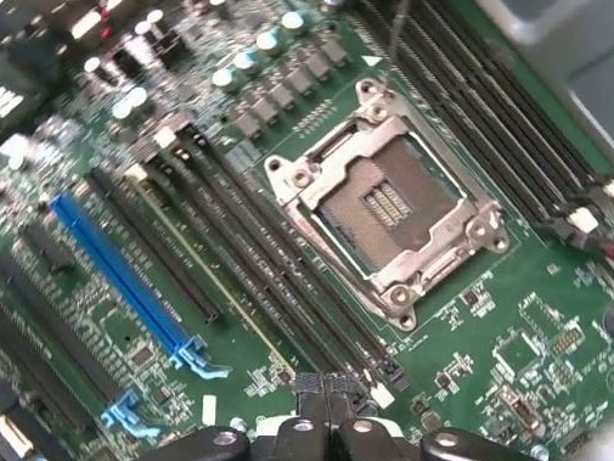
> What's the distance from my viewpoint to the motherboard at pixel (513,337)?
About 22.4 cm.
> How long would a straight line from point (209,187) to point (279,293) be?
I get 5.8 cm.
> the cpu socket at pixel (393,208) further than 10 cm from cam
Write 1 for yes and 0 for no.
1
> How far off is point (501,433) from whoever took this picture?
22.3 cm.
